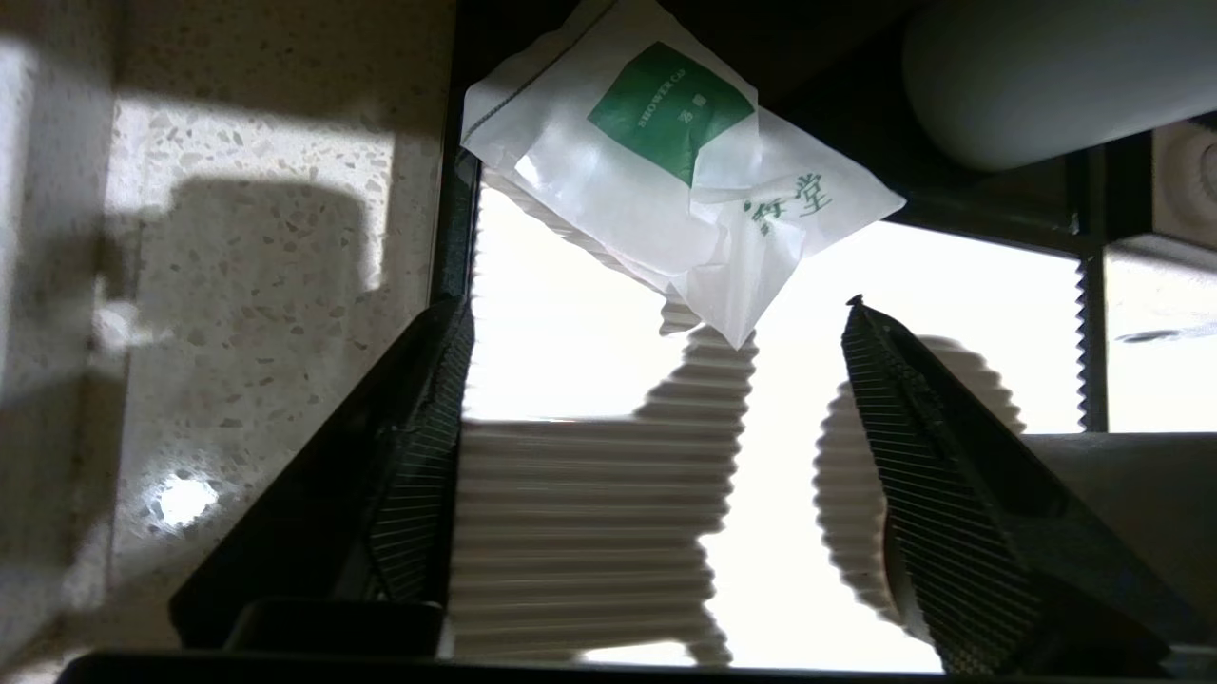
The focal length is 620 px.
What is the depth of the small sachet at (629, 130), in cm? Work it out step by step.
Physical size ≈ 8.8 cm
Endpoints: (527, 49), (797, 263)
Size in pixels = √((797 - 527)² + (263 - 49)²) = 345 px
Depth = focal length · physical size / size in pixels = 620 · 8.8 / 345 = 15.8 cm
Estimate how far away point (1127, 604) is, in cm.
6.6
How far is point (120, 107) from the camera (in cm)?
19.7
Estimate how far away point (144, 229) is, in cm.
19.5
